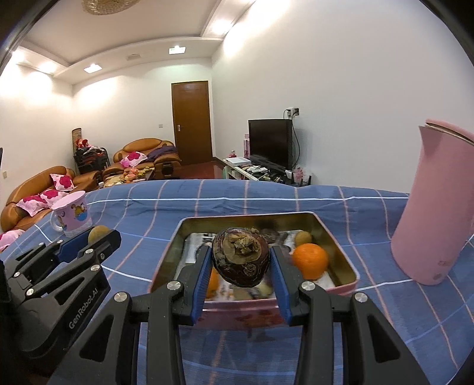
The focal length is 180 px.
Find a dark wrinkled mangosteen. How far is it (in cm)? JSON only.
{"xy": [240, 261], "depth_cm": 10.3}
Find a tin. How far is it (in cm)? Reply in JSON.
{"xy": [246, 221], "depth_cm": 26.8}
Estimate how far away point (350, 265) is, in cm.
14.9
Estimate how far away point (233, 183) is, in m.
0.343
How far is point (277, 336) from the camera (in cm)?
13.6
